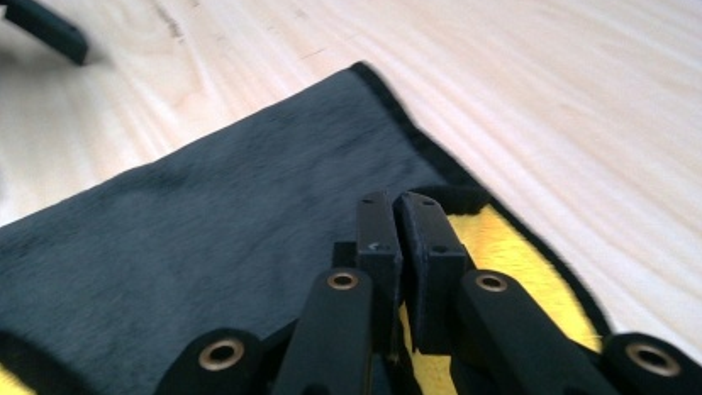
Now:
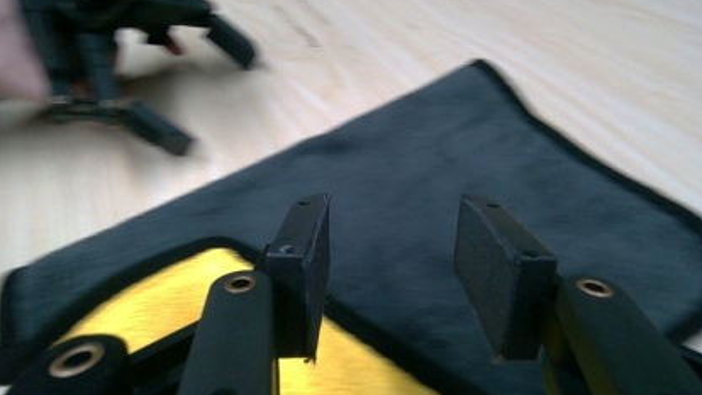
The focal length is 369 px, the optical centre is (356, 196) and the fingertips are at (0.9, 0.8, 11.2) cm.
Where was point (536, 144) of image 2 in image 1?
[418, 176]
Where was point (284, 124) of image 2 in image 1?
[117, 143]
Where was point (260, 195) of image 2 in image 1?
[53, 254]
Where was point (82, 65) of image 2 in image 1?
out of view
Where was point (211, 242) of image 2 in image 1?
out of view
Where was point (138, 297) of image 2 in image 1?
out of view
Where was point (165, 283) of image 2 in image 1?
out of view
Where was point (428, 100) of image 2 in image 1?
[294, 116]
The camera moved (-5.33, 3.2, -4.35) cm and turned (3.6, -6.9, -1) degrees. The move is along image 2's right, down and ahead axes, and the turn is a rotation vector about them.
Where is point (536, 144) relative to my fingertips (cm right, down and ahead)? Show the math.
In image 1: (418, 176)
Lens distortion: small
With the camera's turn undone = (418, 176) rotated by (-3.6, 6.9, 1) degrees = (465, 201)
Disparity in x = 465 - 536 = -71 px
Pixels from centre = 465 - 356 = 109 px
Depth = (focal length * move right - pixels from centre * move ahead) / disparity = (369 * (-5.33) - 109 * (-4.35)) / (-71) = (-1966.77 - (-474.15)) / (-71) = -1492.62 / (-71) = 21.0 cm
Right of the camera = (x - centre x) * depth / focal length = (536 - 356) * 21.0 / 369 = 10.2 cm
Down from the camera = (y - centre y) * depth / focal length = (144 - 196) * 21.0 / 369 = -3.0 cm
From the fingertips = (right, down, depth) - fingertips = (10.2, -3.0, 21.0) - (0.9, 0.8, 11.2) = (9.3, -3.8, 9.8) cm
Would the fingertips close on that exact spot? no
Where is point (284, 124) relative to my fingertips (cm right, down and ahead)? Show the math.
In image 1: (117, 143)
Lens distortion: small
With the camera's turn undone = (117, 143) rotated by (-3.6, 6.9, 1) degrees = (178, 166)
Disparity in x = 178 - 284 = -106 px
Pixels from centre = 178 - 356 = -178 px
Depth = (focal length * move right - pixels from centre * move ahead) / disparity = (369 * (-5.33) - (-178) * (-4.35)) / (-106) = (-1966.77 - 774.3) / (-106) = -2741.07 / (-106) = 25.9 cm
Right of the camera = (x - centre x) * depth / focal length = (284 - 356) * 25.9 / 369 = -5.1 cm
Down from the camera = (y - centre y) * depth / focal length = (124 - 196) * 25.9 / 369 = -5.1 cm
From the fingertips = (right, down, depth) - fingertips = (-5.1, -5.1, 25.9) - (0.9, 0.8, 11.2) = (-6.0, -5.9, 14.7) cm
Would the fingertips close on that exact spot? no
